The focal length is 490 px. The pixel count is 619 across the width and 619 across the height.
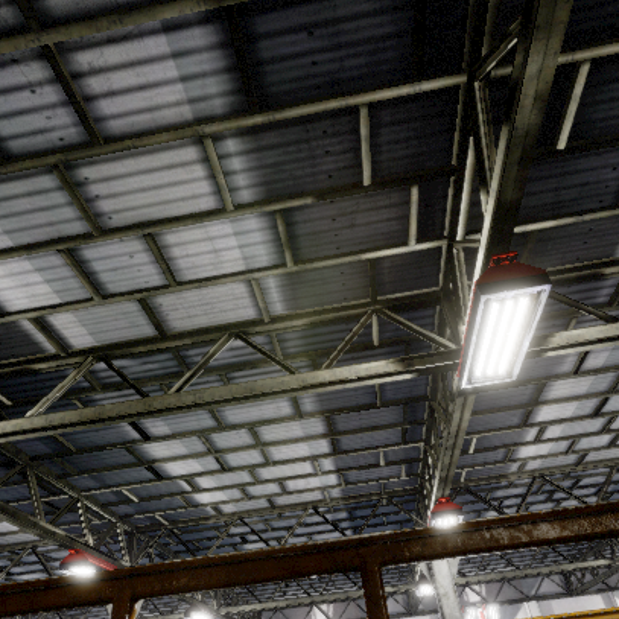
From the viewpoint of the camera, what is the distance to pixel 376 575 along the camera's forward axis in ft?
5.99

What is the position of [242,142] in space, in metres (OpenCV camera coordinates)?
(-0.63, -1.54, 4.56)

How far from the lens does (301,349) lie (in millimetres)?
7181

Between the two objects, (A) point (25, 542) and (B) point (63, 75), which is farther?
(A) point (25, 542)

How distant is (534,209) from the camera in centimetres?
557

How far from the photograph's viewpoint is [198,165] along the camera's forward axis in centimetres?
469

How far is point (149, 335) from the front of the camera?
6.57 meters

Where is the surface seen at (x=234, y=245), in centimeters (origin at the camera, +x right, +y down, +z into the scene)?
(-85, -71, 551)

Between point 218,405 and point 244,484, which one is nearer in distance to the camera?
point 218,405

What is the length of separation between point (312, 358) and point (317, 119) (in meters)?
3.71

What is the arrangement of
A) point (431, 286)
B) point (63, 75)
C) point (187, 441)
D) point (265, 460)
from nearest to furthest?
point (63, 75) < point (431, 286) < point (187, 441) < point (265, 460)

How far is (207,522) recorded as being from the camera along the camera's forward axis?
487 inches

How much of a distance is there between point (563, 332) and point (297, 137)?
3.77 metres

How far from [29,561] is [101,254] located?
1349cm

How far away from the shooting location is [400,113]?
14.8 ft

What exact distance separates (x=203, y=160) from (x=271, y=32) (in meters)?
1.29

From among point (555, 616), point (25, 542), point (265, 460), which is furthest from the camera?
point (25, 542)

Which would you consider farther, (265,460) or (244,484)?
(244,484)

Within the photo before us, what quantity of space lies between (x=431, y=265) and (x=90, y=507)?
371 inches

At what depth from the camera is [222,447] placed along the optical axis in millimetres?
9474

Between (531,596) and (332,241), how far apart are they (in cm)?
2498

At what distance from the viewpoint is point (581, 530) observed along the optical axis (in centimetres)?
184

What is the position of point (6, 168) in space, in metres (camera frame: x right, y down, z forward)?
(-2.76, -1.28, 4.41)
